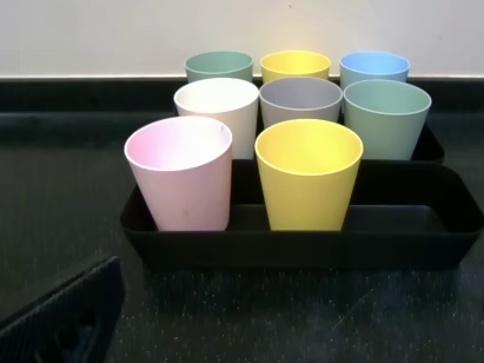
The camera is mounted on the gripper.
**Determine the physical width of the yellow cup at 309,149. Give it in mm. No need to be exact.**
63 mm

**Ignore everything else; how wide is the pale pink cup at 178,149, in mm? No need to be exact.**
66 mm

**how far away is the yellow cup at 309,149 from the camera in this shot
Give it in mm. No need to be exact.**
309 mm

